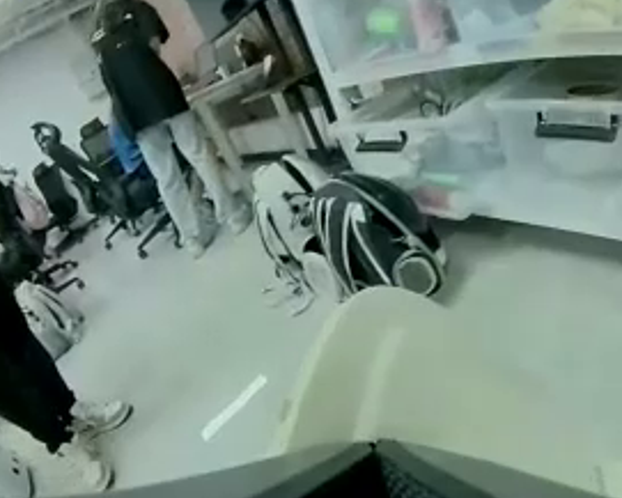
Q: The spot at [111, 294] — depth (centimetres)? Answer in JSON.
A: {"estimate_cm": 217.4}
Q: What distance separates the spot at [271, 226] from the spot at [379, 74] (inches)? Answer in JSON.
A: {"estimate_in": 22.3}
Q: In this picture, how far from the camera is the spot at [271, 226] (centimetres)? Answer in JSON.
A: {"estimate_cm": 114.4}
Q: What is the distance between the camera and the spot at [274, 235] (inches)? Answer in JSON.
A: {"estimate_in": 46.4}
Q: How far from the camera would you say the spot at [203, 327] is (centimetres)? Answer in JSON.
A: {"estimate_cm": 135.0}
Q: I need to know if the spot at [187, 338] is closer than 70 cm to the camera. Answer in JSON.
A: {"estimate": false}
